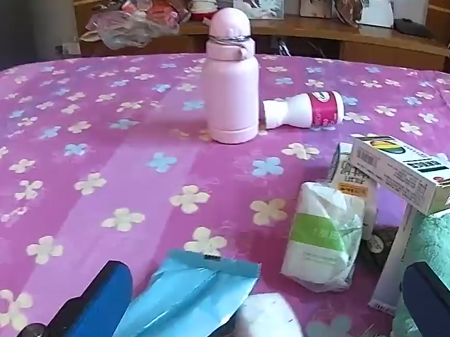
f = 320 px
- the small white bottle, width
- Approximately 46 millimeters.
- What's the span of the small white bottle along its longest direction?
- Approximately 109 millimeters.
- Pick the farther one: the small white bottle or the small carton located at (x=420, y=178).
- The small white bottle.
